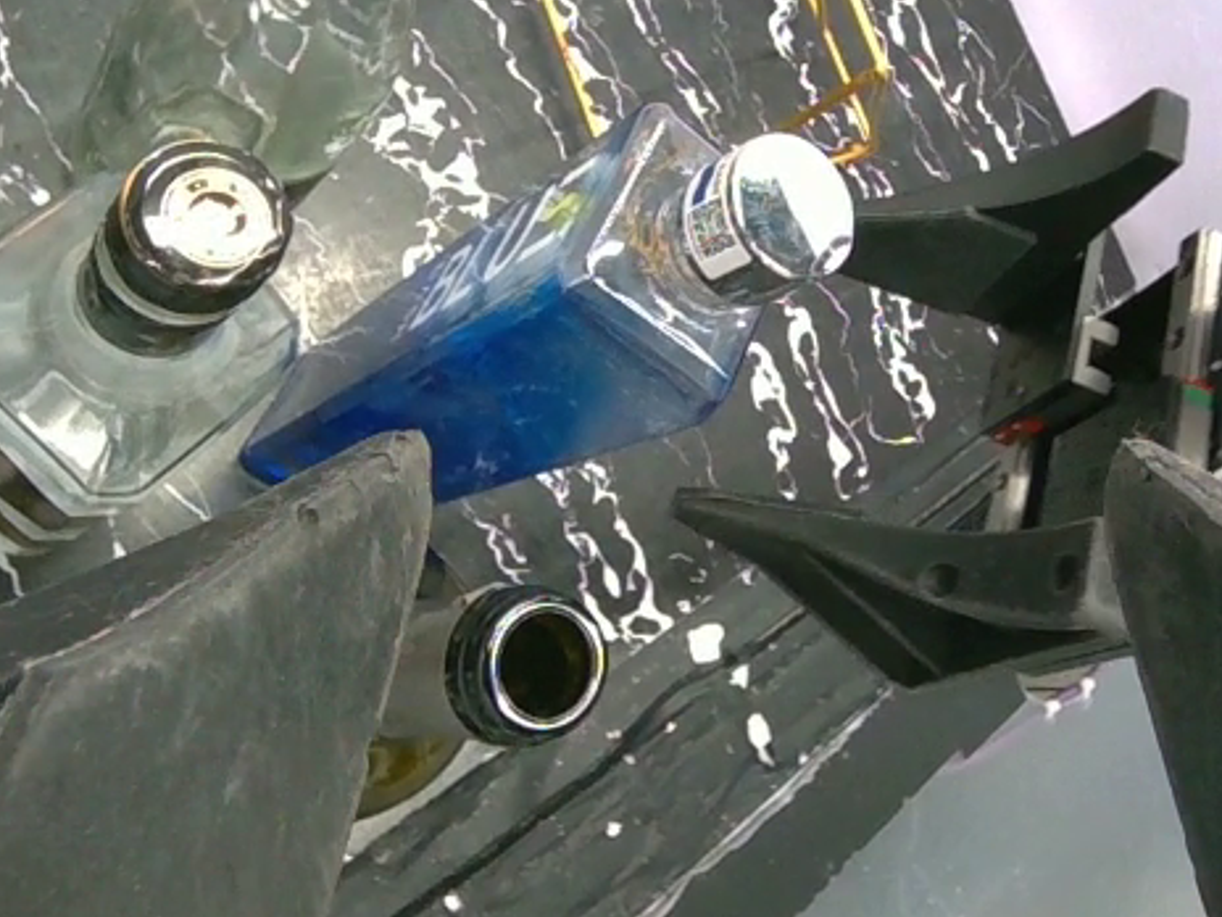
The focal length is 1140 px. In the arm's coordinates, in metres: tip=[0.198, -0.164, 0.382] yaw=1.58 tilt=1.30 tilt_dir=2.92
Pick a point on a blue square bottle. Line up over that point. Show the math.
Blue square bottle: at (530, 309)
Where the gripper would land: (147, 618)
Offset right in the picture: about 0.022 m
Offset up in the picture: about 0.057 m
Picture right, in the arm's axes = (cos(yaw), sin(yaw)) = (cos(1.58), sin(1.58)) = (-0.009, 1.000)
Picture up, in the arm's axes = (-sin(yaw), cos(yaw)) = (-1.000, -0.009)
Move = offset right * picture right + offset up * picture up = 0.022 * (-0.009, 1.000) + 0.057 * (-1.000, -0.009) = (-0.057, 0.021) m
Goal = tip + move = (0.198, -0.164) + (-0.057, 0.021) = (0.141, -0.143) m
Length of the move = sqrt((-0.057)^2 + 0.021^2) = 0.061 m
Lined up before the move (within 0.02 m)? 0.061 >= 0.02, so no
